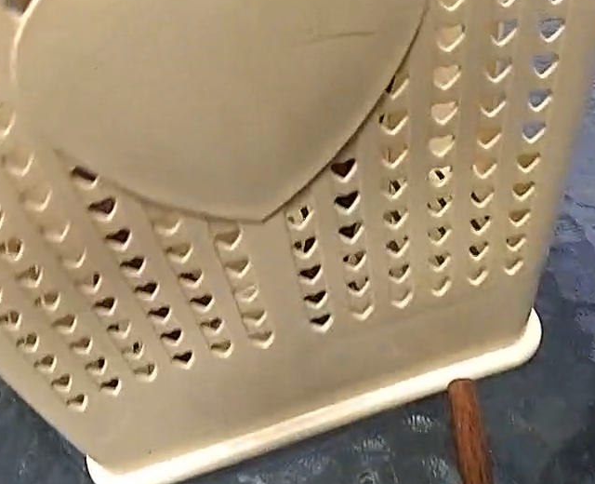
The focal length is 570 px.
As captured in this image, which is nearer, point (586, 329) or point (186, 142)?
point (186, 142)

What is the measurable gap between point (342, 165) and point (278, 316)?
3.5cm

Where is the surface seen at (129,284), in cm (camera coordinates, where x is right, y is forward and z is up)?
(-3.0, 9.8, -0.6)

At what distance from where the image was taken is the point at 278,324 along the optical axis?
0.12 metres

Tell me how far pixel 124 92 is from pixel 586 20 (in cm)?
7.1

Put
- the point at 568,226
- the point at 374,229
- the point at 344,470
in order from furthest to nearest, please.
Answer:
the point at 568,226
the point at 344,470
the point at 374,229

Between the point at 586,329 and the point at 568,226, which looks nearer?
the point at 586,329

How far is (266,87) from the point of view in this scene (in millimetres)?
80

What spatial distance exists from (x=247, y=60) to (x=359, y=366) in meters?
0.08

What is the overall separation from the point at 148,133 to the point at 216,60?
0.046 ft

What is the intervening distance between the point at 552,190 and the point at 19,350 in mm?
110

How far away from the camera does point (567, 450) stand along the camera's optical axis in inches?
4.93

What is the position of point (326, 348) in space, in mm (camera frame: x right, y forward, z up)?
(6, 123, -23)

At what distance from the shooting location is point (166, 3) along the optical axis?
68 millimetres

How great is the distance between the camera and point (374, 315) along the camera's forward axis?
0.12 meters

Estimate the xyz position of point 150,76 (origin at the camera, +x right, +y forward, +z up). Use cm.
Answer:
(-2.1, 7.4, 2.3)

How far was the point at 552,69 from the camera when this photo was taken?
0.286 ft

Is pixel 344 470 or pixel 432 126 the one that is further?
pixel 344 470

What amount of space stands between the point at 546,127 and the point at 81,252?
0.273ft

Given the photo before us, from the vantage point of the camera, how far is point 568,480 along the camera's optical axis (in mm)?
119

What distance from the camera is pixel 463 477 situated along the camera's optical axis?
0.394 ft

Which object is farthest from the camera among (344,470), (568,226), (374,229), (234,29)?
(568,226)

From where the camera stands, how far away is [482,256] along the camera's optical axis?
0.12 metres
